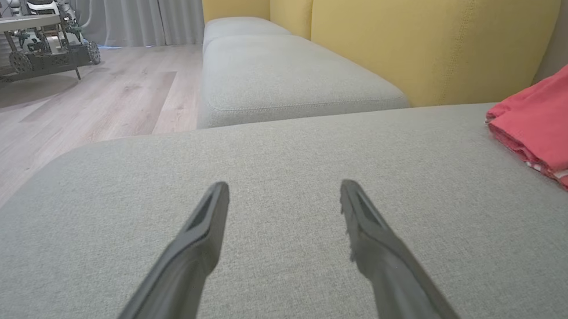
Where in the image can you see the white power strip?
no white power strip visible
How far does the garment lie from the point of view of this shot in meters?
0.349
